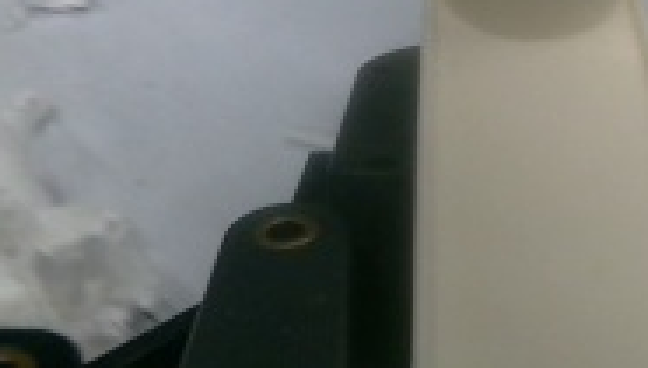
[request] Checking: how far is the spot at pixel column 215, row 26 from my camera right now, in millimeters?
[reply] 210 mm
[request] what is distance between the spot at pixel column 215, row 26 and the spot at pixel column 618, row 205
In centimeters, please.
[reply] 15.4 cm
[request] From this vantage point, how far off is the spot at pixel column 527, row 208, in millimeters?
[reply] 77 mm
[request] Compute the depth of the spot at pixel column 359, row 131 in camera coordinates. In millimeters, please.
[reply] 90 mm
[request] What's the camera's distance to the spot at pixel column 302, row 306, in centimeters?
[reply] 6.6 cm
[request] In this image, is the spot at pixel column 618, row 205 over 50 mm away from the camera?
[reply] Yep
